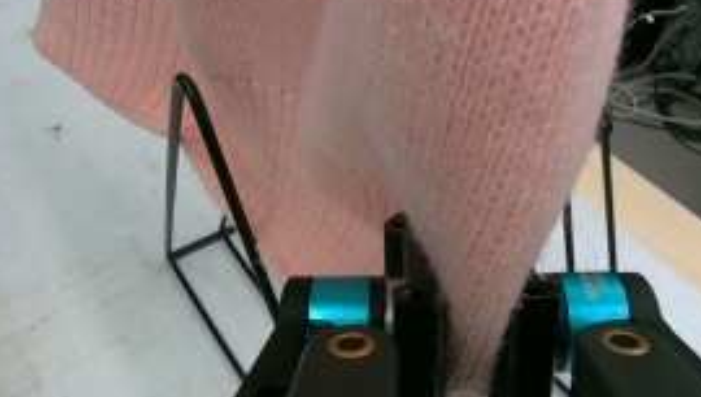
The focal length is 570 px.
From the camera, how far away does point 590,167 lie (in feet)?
1.276

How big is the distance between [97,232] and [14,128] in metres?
0.113

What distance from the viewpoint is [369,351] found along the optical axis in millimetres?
71

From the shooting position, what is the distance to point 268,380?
77 millimetres

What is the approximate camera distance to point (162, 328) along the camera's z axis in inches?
11.30

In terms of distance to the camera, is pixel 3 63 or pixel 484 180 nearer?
pixel 484 180

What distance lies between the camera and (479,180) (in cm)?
7.3

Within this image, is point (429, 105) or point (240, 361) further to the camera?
point (240, 361)

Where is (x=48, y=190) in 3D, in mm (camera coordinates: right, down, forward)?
(-178, -4, 347)

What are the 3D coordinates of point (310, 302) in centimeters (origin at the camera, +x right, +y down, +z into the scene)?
(-0.6, 1.7, 9.0)

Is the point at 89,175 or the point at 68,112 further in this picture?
the point at 68,112

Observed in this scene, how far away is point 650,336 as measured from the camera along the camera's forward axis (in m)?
0.071

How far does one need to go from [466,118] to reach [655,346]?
0.038 meters

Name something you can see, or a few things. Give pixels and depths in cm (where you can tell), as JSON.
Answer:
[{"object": "rack", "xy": [196, 154]}, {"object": "hem", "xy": [429, 76], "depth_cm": 6.9}]

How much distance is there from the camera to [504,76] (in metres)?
0.065

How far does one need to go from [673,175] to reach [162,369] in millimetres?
1302

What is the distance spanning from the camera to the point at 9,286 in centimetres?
30.2

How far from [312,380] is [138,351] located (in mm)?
240
